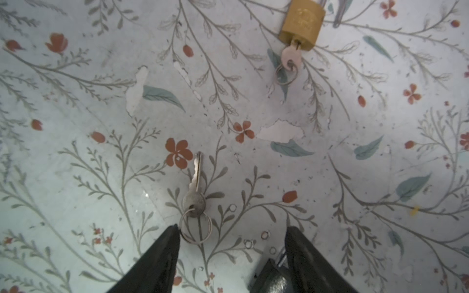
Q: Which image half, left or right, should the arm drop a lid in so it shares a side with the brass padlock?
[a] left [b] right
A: [b]
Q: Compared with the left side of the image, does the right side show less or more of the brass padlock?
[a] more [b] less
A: [a]
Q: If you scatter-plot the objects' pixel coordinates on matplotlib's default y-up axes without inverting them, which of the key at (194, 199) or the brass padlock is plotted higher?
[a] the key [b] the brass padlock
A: [a]
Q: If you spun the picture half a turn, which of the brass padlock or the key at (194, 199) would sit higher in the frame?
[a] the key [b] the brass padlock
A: [a]
